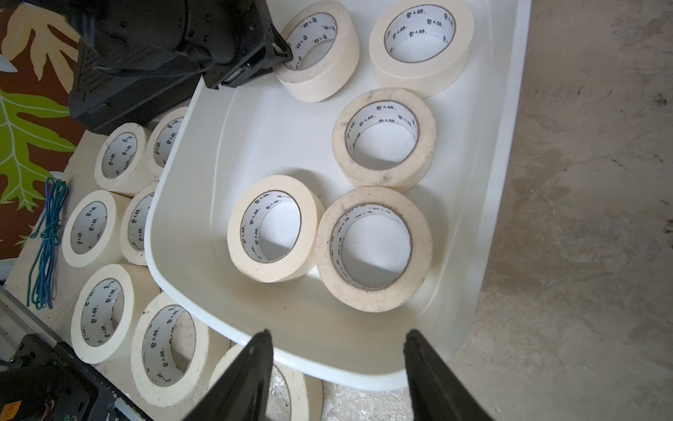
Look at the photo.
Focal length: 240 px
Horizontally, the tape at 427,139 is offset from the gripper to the right.
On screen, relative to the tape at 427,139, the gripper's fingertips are lower.
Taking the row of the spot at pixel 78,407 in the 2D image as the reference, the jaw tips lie above it.
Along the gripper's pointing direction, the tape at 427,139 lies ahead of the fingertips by 7.3 in.
